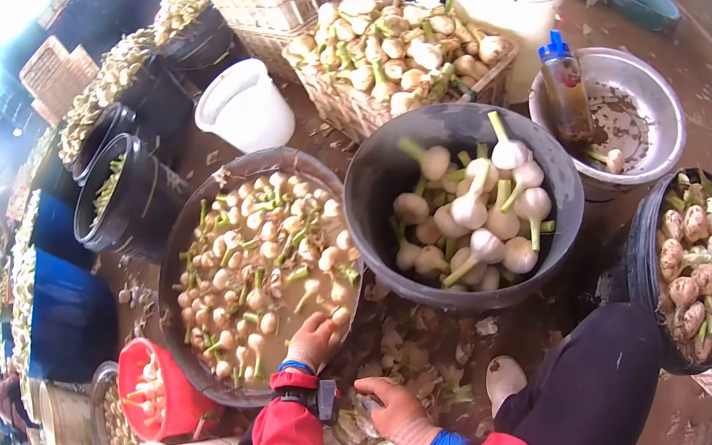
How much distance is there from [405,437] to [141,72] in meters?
1.529

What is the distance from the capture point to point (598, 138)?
450mm

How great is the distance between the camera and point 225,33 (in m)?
1.147

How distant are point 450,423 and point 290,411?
408 mm

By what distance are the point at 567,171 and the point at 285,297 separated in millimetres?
583

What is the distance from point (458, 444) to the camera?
0.294m

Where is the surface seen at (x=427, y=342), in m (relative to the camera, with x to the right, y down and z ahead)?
(0.157, 0.268, 0.628)

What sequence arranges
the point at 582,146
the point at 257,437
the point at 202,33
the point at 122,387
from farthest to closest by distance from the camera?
the point at 202,33 → the point at 122,387 → the point at 582,146 → the point at 257,437

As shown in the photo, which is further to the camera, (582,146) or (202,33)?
(202,33)

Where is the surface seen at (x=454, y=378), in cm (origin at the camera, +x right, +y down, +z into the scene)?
(20.7, 33.2, 56.4)

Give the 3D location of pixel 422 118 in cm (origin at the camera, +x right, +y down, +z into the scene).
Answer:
(10.1, -16.0, 44.1)

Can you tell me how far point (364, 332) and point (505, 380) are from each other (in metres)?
0.336

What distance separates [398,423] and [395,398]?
1.61 inches

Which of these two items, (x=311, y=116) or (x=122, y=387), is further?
(x=311, y=116)

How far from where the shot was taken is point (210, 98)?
0.904 m

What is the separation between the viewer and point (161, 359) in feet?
1.782

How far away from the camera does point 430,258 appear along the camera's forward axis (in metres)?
0.499

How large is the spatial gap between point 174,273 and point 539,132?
0.920m

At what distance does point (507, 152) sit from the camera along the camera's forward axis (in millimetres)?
404

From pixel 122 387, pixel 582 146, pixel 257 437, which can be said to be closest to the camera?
pixel 257 437

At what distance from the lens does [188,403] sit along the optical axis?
549 mm

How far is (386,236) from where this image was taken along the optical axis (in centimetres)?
53.8

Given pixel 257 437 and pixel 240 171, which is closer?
pixel 257 437
